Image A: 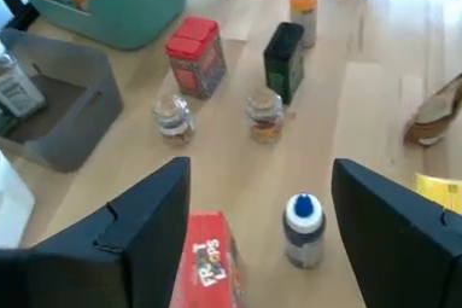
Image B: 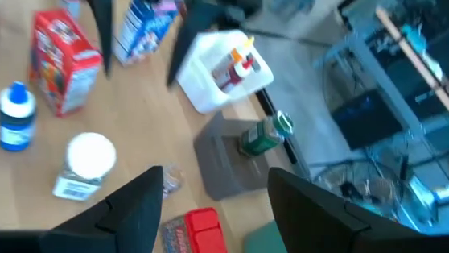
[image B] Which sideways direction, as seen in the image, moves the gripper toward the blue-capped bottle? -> Left.
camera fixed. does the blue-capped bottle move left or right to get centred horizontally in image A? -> Left.
